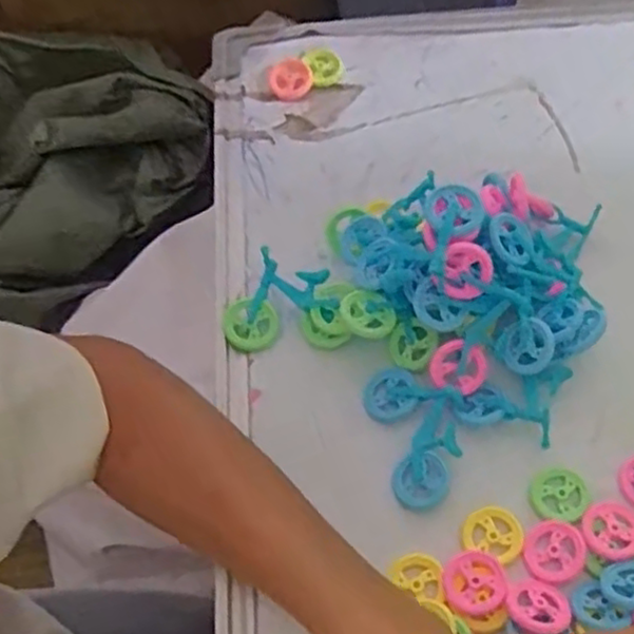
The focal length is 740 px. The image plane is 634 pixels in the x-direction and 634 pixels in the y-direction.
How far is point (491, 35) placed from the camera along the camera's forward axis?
1.799 ft

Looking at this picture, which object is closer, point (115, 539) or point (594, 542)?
point (594, 542)

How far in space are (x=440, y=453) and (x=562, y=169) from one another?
0.718 feet

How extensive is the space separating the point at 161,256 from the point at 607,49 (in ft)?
1.626

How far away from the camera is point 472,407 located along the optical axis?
378mm

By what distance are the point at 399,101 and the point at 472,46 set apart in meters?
0.079

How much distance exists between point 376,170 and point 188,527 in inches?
10.72

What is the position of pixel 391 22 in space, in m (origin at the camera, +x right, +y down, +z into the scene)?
(0.058, -0.214, 0.559)

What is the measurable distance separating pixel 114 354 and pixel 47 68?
82.9 cm

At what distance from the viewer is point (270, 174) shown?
1.615 feet

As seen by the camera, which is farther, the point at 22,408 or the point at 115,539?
the point at 115,539

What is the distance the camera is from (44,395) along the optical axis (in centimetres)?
31.5

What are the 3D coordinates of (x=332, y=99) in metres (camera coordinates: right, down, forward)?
(0.014, -0.147, 0.523)

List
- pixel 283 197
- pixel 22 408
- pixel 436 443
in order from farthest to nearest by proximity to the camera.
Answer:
pixel 283 197
pixel 436 443
pixel 22 408

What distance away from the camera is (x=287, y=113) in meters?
0.519

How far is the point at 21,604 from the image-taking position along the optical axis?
43.9 cm

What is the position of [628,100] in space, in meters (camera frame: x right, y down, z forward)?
(0.217, -0.149, 0.501)

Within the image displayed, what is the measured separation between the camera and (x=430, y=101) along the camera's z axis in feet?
1.684

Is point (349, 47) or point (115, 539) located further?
point (115, 539)

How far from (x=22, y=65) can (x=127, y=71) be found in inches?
6.51

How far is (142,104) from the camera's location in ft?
3.163

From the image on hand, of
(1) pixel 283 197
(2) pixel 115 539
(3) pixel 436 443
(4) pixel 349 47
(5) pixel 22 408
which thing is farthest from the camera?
(2) pixel 115 539

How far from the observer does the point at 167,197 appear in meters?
0.959
